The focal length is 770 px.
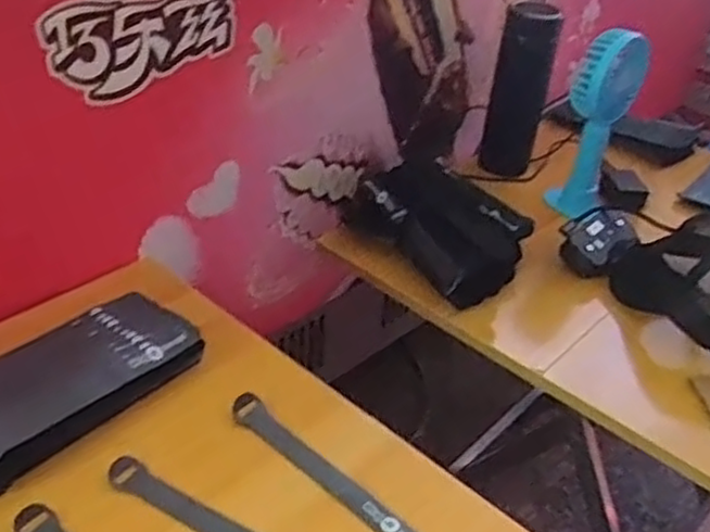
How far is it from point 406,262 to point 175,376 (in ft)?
0.996

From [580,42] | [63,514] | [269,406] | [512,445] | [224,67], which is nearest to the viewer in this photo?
[63,514]

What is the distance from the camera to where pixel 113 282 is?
0.660m

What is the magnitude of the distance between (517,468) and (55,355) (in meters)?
0.940

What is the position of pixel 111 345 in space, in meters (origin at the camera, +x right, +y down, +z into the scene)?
(-0.193, 0.063, 0.606)

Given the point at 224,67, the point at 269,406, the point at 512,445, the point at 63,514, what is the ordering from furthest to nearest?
the point at 512,445, the point at 224,67, the point at 269,406, the point at 63,514

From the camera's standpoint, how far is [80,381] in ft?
1.905

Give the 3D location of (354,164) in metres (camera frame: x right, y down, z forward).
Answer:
(-0.001, -0.123, 0.932)

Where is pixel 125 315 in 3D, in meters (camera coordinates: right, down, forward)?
(-0.191, 0.041, 0.640)

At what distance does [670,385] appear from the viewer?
2.626ft

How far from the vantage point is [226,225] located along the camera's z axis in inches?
33.03

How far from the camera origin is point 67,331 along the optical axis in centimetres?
62.5

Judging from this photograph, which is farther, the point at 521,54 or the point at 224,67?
the point at 521,54

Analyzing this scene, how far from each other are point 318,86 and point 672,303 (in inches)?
17.23

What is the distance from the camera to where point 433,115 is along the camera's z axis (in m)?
1.006

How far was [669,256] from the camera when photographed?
91.0cm

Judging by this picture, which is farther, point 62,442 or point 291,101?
point 291,101

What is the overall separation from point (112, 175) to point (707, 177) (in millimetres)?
832

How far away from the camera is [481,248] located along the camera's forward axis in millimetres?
797

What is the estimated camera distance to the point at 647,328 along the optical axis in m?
0.791

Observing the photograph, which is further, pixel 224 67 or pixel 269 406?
pixel 224 67

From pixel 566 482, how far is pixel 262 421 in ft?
2.743

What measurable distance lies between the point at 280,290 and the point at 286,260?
0.058m
